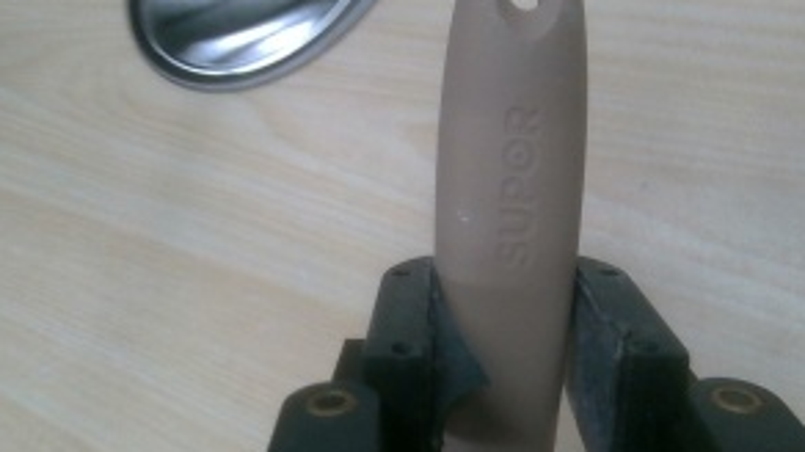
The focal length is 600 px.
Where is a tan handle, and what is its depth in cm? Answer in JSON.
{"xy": [514, 78], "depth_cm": 7.9}
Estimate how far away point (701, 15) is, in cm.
18.8
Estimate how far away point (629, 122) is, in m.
0.19
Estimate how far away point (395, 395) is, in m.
0.07
